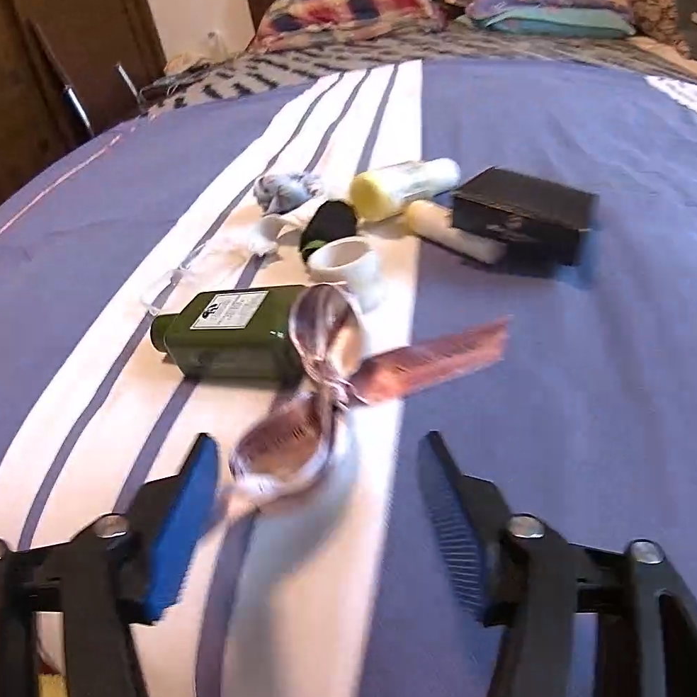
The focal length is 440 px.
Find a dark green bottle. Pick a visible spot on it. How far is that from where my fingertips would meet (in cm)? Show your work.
Where the fingertips would meet: pixel (318, 457), depth ~ 12.9 cm
Dark green bottle: pixel (231, 331), depth ~ 18.1 cm
Forward = object depth - fingertip depth = 18.1 - 12.9 = 5.2 cm
Right of the fingertips ~ -3.6 cm
Down from the fingertips ~ -3.9 cm
Straight-line distance = sqrt(forward**2 + right**2 + down**2) = sqrt(5.2**2 + (-3.6)**2 + (-3.9)**2) = 7.4 cm
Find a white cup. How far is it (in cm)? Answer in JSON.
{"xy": [348, 264], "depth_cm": 19.5}
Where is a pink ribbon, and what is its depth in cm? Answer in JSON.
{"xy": [295, 452], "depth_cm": 13.0}
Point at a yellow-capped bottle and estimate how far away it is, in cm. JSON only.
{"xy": [401, 186], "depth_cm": 24.8}
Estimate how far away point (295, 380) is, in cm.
18.4
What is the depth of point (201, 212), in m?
0.35
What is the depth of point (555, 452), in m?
0.13
